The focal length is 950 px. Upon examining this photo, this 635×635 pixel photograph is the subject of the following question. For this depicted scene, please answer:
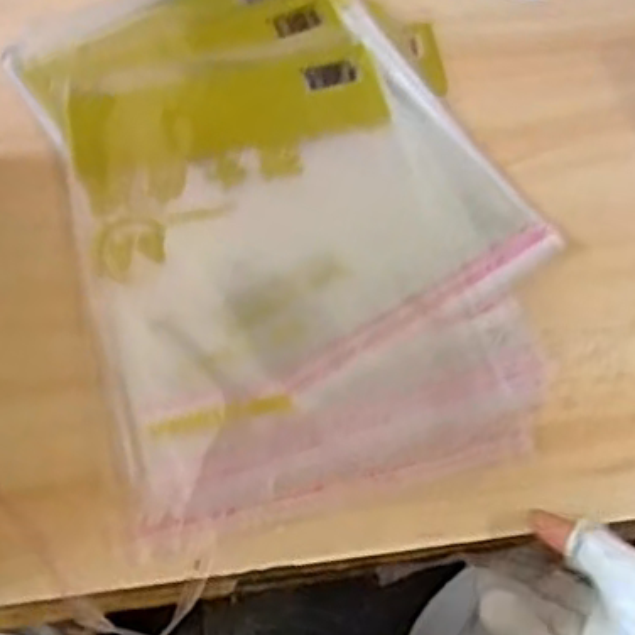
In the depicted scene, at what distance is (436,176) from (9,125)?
0.282 meters

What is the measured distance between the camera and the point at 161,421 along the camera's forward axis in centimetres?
53.4

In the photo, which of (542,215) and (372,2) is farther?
(372,2)

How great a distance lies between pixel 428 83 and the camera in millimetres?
650

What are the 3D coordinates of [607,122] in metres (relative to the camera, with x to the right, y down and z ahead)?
(0.195, -0.131, 0.636)

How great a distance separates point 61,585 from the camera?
49.0 cm

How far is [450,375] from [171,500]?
17.3cm

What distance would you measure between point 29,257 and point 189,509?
0.185 meters

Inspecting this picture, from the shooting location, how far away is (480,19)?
2.216ft

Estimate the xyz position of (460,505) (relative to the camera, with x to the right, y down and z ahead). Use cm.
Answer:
(7.8, 10.3, 52.0)

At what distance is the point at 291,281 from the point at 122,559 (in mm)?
189

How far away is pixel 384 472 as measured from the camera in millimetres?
527

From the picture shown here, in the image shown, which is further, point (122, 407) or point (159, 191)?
point (159, 191)

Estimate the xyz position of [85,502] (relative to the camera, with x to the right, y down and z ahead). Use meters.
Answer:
(-0.125, 0.099, 0.512)

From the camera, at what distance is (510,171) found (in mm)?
618

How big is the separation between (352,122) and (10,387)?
27.8 cm

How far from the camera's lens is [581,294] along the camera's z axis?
0.573m

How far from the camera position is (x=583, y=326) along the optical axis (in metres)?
0.564

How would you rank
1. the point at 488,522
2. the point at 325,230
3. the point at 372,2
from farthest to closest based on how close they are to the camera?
the point at 372,2 > the point at 325,230 > the point at 488,522

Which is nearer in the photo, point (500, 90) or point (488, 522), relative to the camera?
point (488, 522)

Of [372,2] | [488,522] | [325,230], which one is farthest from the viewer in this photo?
[372,2]

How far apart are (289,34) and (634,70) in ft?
0.792

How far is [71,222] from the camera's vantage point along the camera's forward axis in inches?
23.16
